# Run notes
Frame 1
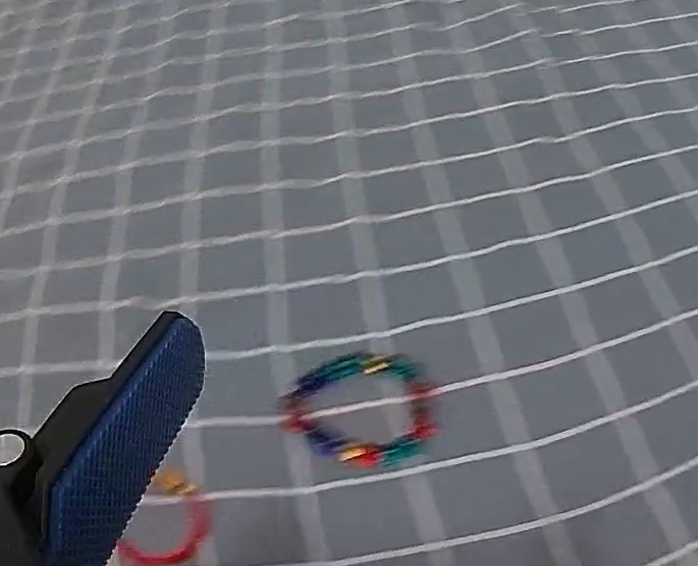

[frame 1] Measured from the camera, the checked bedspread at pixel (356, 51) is 17.9 inches away.
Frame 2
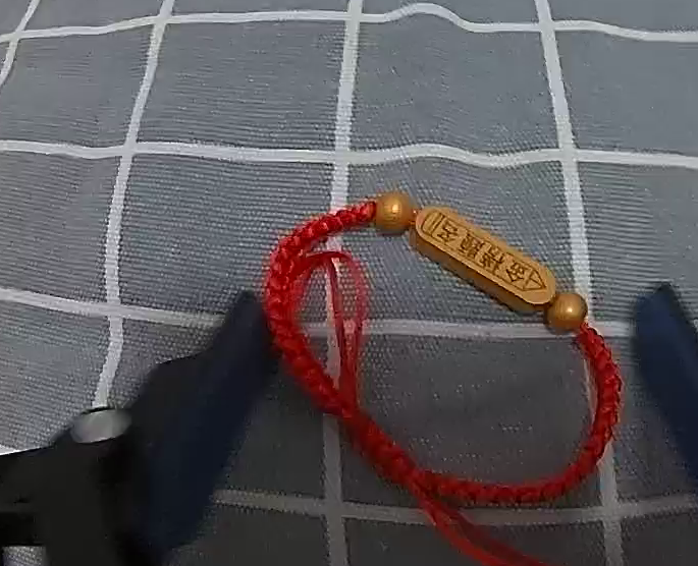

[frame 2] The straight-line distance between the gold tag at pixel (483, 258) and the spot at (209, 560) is 3.1 inches.
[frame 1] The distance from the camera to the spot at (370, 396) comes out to 11.8 inches.
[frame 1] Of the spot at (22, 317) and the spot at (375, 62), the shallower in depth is the spot at (22, 317).
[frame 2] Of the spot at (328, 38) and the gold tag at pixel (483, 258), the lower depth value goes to the gold tag at pixel (483, 258).
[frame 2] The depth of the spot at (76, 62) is 5.8 inches.
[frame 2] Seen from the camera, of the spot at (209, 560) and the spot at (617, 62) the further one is the spot at (617, 62).
